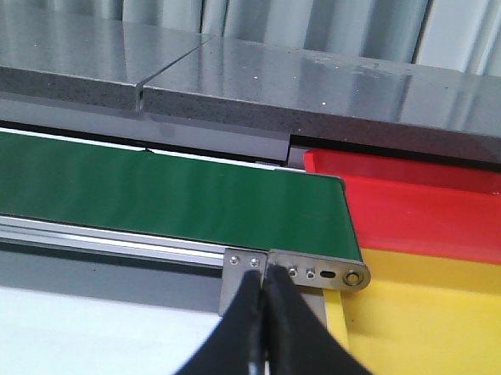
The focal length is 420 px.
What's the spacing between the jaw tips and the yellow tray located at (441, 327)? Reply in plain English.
Looks like 30cm.

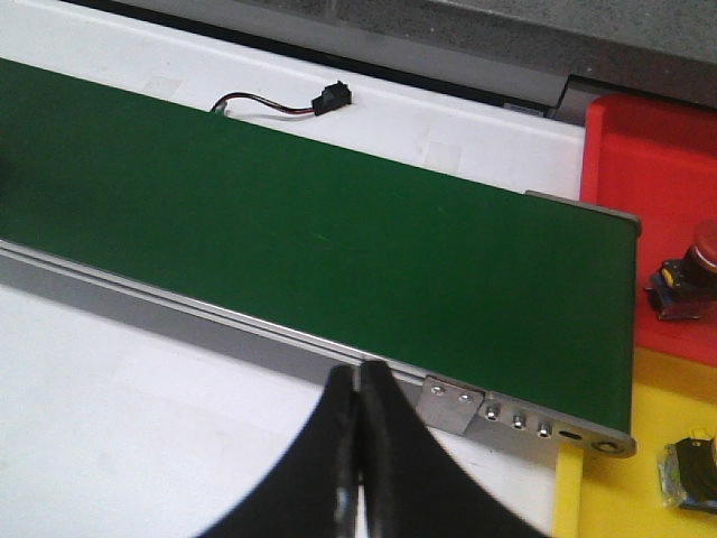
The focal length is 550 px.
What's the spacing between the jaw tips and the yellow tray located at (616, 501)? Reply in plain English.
Looks like 29cm.

